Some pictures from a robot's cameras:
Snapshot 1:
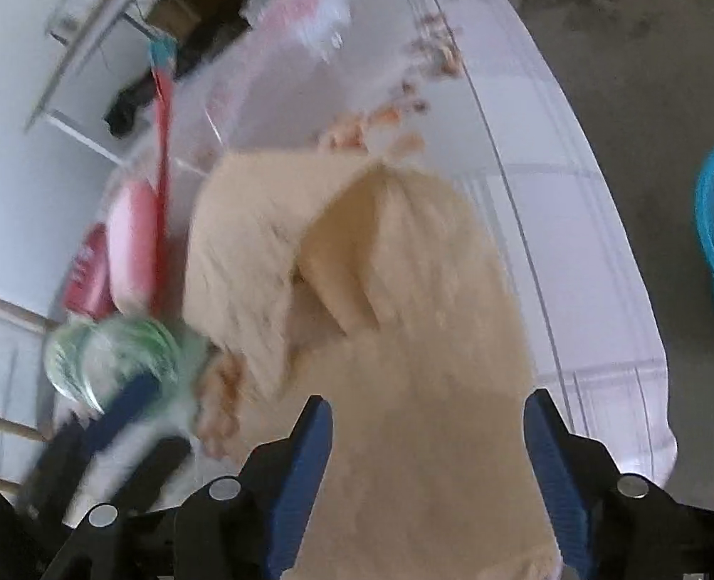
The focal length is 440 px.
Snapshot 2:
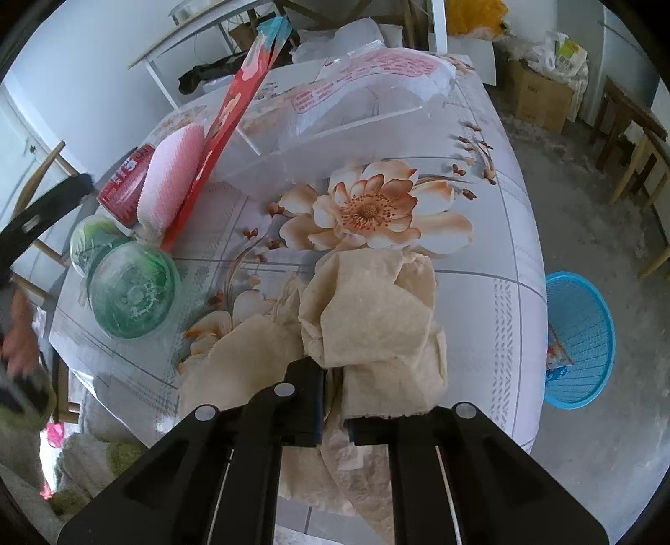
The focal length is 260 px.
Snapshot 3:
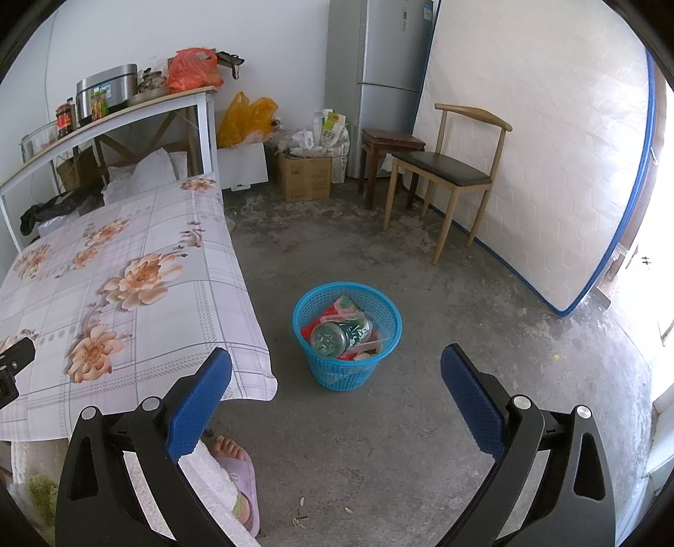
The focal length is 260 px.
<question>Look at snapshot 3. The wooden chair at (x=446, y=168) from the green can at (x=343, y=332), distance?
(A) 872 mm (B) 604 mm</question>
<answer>(A) 872 mm</answer>
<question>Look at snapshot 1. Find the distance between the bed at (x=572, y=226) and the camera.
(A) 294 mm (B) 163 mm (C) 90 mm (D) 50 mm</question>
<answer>(B) 163 mm</answer>
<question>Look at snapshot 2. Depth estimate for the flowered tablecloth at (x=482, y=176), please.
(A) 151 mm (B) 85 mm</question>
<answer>(A) 151 mm</answer>
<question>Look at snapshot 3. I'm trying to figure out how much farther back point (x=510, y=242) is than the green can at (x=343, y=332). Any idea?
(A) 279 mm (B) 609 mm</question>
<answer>(B) 609 mm</answer>
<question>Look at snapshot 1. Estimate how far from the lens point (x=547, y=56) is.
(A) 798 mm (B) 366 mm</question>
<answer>(A) 798 mm</answer>
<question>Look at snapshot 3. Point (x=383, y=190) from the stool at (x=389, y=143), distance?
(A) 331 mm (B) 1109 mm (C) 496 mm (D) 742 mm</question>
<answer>(C) 496 mm</answer>
